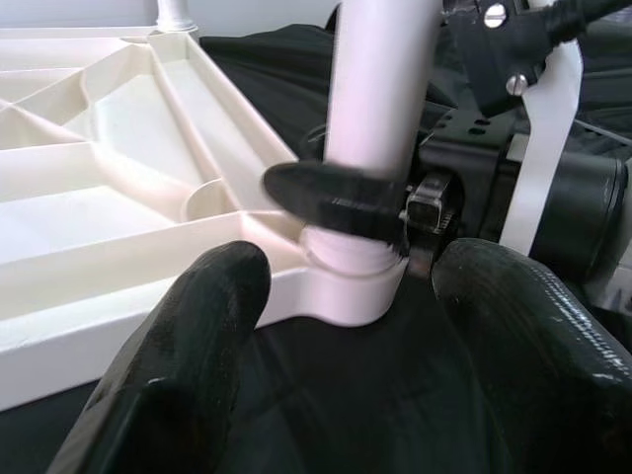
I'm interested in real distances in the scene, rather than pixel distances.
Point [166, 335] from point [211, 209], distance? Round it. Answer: 9 cm
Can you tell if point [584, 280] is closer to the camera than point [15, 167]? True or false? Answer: True
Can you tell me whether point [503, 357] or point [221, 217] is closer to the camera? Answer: Point [503, 357]
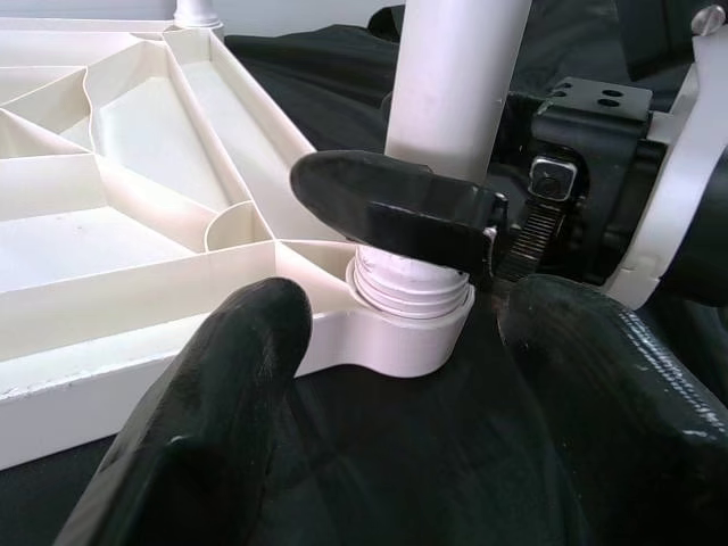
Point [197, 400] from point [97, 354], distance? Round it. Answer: 7 cm
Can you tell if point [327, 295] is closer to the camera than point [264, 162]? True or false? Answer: True
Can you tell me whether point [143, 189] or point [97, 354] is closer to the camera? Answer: Point [97, 354]
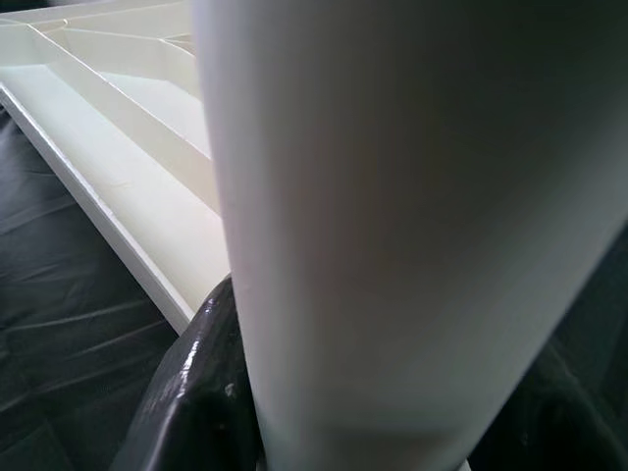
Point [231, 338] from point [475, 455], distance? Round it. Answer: 4 cm
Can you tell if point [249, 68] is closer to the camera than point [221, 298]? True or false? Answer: True
